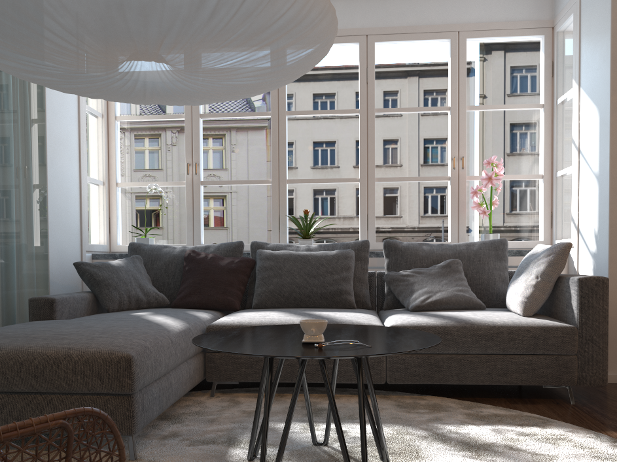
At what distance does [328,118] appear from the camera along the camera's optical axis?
198 ft

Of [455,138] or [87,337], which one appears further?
[455,138]

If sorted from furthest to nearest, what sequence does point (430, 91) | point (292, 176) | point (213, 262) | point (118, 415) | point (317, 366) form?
point (292, 176)
point (430, 91)
point (213, 262)
point (317, 366)
point (118, 415)

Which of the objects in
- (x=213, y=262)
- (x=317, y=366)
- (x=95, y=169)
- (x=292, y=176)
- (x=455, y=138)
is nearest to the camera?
(x=317, y=366)

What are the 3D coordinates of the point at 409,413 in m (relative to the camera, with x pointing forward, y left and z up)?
(2.66, -0.47, -0.86)

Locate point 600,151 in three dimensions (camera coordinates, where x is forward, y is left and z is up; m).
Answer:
(3.62, -1.78, 0.48)

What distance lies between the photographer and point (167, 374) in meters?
2.47

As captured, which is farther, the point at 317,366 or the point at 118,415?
the point at 317,366

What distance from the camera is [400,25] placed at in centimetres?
459

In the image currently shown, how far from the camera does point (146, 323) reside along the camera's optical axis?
9.15 ft

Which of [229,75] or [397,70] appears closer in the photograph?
[229,75]

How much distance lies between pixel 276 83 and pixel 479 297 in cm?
200

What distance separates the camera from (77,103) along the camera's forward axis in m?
4.20

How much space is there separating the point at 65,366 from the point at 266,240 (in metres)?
58.7

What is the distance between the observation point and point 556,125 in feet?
14.4

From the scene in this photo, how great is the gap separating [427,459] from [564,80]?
27.3 meters

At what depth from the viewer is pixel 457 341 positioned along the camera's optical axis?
292 centimetres

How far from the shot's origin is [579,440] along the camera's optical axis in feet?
7.41

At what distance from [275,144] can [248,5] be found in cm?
276

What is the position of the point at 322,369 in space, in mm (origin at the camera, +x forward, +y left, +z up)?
(1802, -44, -439)

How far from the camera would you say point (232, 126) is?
202 ft

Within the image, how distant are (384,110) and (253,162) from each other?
57380 millimetres

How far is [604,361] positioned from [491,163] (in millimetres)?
1767
